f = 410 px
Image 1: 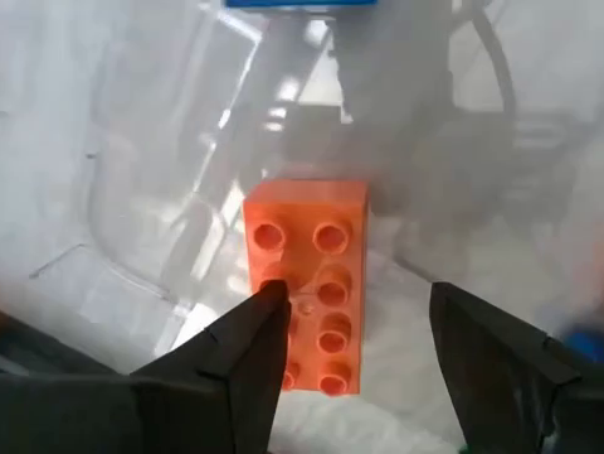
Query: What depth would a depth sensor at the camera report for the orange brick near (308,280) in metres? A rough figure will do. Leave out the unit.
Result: 0.11
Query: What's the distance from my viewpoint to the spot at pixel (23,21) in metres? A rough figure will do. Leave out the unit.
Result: 0.13
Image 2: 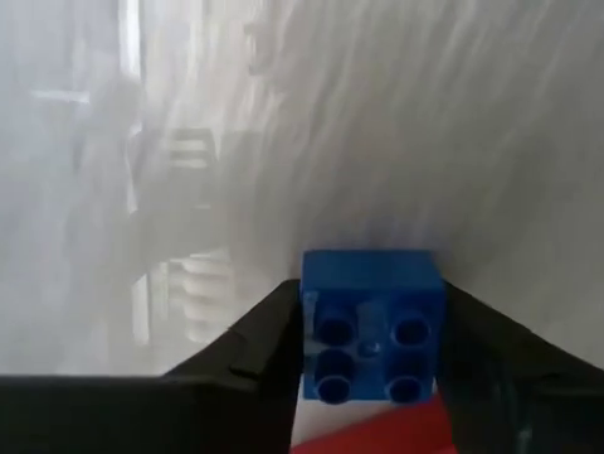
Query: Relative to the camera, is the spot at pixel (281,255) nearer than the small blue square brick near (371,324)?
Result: no
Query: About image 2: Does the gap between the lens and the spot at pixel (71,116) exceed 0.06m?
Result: yes
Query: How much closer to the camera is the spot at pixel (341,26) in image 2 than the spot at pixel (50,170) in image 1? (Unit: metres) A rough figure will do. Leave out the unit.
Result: 0.06
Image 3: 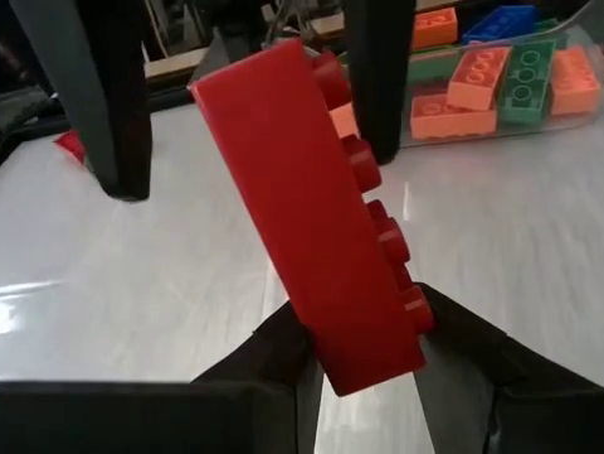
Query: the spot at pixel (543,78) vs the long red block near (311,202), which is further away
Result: spot at pixel (543,78)
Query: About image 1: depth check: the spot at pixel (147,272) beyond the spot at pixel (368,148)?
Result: yes
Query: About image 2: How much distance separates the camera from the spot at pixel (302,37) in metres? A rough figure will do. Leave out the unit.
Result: 0.09
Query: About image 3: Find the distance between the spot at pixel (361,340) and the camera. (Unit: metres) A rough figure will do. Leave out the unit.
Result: 0.08
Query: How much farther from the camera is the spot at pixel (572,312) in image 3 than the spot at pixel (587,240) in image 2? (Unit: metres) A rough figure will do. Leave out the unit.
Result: 0.11
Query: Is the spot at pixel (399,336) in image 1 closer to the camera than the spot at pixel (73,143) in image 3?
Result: yes
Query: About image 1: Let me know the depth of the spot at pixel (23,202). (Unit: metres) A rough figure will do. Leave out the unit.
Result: 0.15
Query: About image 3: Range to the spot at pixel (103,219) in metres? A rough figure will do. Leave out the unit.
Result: 0.40
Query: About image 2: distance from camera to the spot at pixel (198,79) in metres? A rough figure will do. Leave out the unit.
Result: 0.09
